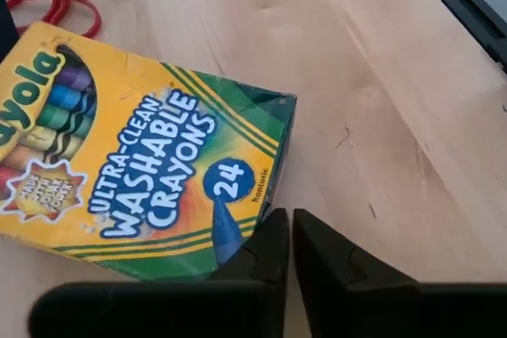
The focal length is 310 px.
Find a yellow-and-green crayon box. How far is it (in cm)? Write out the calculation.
Pixel: (124, 146)
Endpoints: (86, 260), (145, 58)
Size in the image = sqrt((145 - 86)**2 + (260 - 58)**2) = 210 px
True size ~ 6.7 cm
Distance from the camera = focal length * true size / size in the image = 310 * 6.7 / 210 = 9.9 cm
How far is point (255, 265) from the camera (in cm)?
6.6
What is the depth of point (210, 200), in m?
0.087
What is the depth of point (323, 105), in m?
0.126
